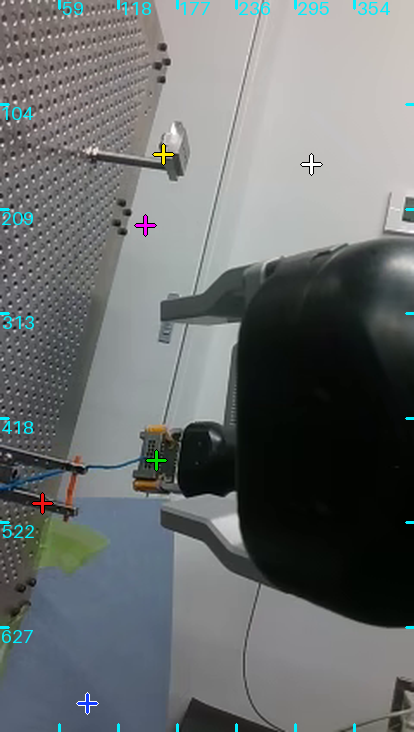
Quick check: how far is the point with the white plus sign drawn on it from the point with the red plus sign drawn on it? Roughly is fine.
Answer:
56 inches.
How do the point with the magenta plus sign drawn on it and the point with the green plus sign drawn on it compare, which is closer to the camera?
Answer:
The point with the green plus sign drawn on it.
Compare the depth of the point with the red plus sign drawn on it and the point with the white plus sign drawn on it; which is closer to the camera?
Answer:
The point with the red plus sign drawn on it.
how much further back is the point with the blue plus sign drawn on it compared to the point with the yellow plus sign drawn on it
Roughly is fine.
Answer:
14 inches.
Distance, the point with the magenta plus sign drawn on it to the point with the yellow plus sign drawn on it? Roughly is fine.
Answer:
28 inches.
